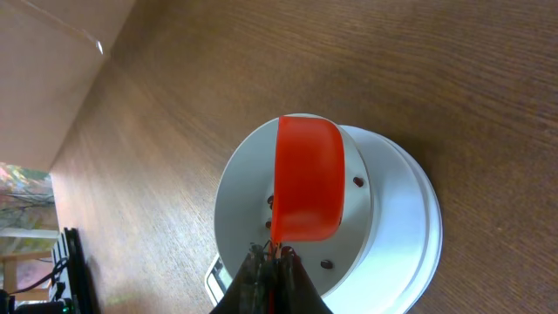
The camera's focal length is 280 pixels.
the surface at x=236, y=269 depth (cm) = 19
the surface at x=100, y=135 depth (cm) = 64
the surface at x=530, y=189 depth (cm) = 17
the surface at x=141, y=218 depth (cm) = 44
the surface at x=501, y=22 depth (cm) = 21
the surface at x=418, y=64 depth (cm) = 24
